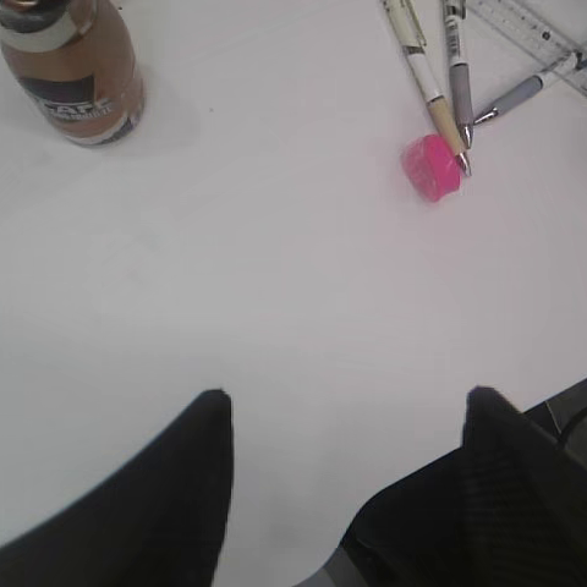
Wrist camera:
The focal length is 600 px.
In this photo, which edge of the small pink block near column 431, row 165 faces toward the coffee near column 69, row 67: right or left?
left

Starting at the coffee near column 69, row 67 in the picture, which direction, left or right, leads horizontally to the small pink block near column 431, row 165?
right

